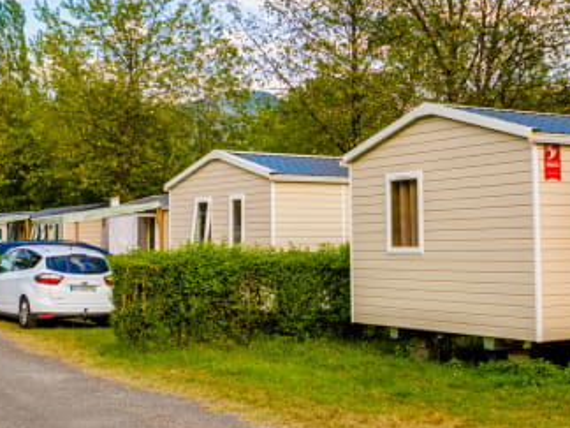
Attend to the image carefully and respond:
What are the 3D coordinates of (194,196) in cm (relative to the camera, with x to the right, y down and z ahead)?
(-199, -40, 2092)

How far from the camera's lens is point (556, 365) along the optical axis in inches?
447

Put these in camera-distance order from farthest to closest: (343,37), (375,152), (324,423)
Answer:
(343,37) > (375,152) > (324,423)

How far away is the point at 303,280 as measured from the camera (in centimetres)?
1498

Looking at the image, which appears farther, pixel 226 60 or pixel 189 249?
pixel 226 60

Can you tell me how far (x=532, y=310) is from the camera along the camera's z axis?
36.3 feet

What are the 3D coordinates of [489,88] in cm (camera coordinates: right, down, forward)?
(526, -321, 2411)

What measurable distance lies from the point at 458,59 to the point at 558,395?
47.9ft

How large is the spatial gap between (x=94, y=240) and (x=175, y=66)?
6.29m

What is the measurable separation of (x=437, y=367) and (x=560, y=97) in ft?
46.5

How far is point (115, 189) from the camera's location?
1248 inches

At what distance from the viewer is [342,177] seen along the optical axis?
19.2m

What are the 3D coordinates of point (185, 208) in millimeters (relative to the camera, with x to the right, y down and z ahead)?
(-2213, -133, 21244)

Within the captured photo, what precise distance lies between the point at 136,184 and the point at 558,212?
22.7 metres

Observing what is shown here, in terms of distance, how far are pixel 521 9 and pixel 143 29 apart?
12.5 metres

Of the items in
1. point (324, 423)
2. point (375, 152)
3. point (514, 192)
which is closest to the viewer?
point (324, 423)

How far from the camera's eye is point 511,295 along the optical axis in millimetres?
11360

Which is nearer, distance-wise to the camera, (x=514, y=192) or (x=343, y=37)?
(x=514, y=192)

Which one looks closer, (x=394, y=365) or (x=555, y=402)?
(x=555, y=402)

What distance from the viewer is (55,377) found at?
11.9m

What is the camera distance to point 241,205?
759 inches

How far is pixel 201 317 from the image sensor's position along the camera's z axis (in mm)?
14180

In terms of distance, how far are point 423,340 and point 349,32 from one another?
13.2 metres
